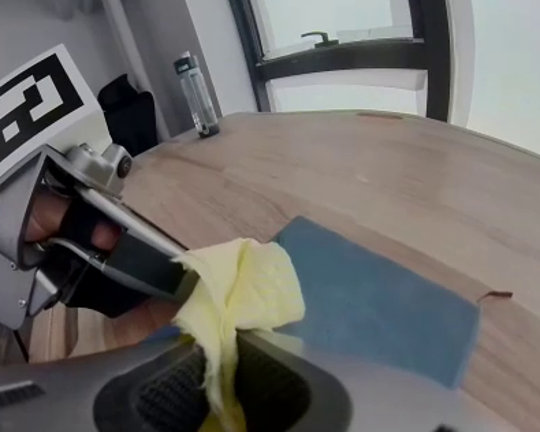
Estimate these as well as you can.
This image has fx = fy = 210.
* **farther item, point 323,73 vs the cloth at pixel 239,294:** Point 323,73
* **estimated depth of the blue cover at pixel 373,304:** 11.3 centimeters
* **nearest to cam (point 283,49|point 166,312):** Point 166,312
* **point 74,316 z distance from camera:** 13.5 centimeters
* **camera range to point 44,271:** 7.2 centimeters
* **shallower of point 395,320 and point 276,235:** Point 395,320
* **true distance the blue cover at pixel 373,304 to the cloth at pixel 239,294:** 7.8 centimeters
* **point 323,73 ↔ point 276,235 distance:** 100.6 centimeters
